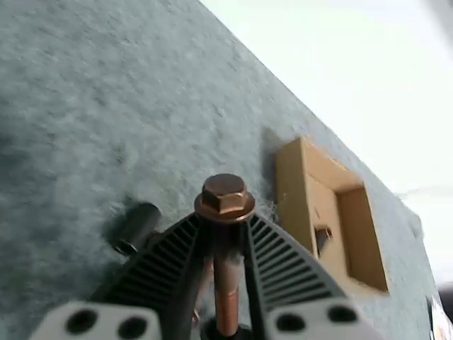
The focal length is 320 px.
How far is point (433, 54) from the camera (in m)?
0.447
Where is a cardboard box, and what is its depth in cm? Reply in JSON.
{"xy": [323, 203], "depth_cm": 42.5}
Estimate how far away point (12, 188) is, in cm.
17.1
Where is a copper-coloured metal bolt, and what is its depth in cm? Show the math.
Position in the image: (225, 202)
Opposite edges: (201, 192), (254, 205)
Span in pixels = √((254 - 201)² + (205 - 192)²) = 55 px
Real span ≈ 1.9 cm
Depth = focal length · real span / span in pixels = 320 · 1.9 / 55 = 11.1 cm
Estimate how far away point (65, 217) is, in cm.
18.4
